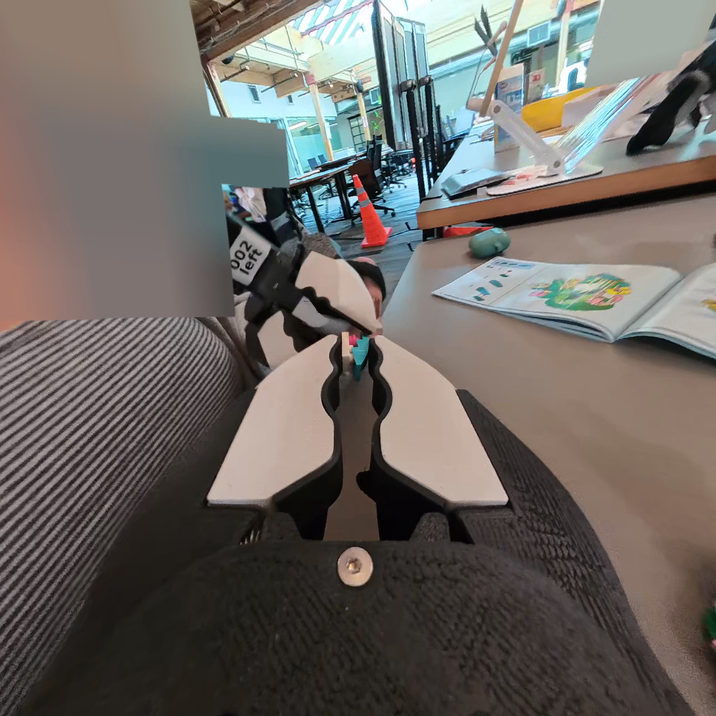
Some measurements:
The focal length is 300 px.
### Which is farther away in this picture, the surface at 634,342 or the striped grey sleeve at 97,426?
surface at 634,342

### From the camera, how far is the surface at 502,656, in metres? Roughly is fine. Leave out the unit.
0.04

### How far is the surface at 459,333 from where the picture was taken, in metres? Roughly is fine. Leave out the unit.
0.30

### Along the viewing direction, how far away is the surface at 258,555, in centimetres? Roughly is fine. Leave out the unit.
5

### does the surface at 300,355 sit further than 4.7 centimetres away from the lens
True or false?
True.

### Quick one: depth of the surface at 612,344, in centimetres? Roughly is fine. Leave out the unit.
24

